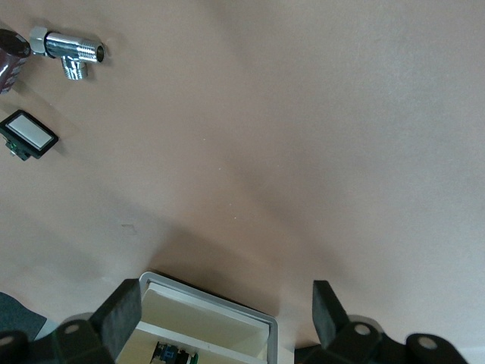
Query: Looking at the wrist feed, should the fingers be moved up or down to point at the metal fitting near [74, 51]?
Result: Up
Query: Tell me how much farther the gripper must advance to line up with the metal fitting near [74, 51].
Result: 4.4 inches
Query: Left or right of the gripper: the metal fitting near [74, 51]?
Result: Left
